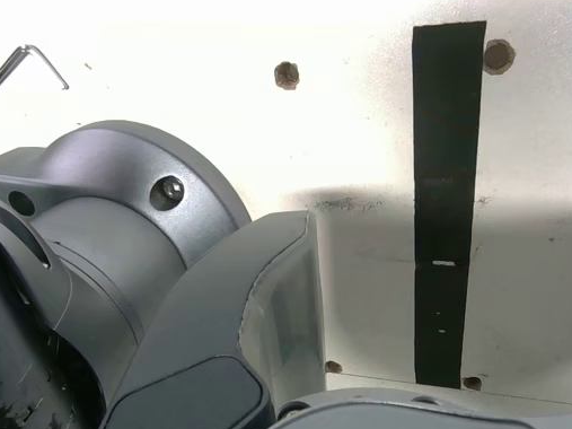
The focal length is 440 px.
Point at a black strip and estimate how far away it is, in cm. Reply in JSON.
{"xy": [447, 51], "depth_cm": 12.8}
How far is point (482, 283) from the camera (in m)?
0.167
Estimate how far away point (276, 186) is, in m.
0.168
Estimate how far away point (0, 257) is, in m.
0.109
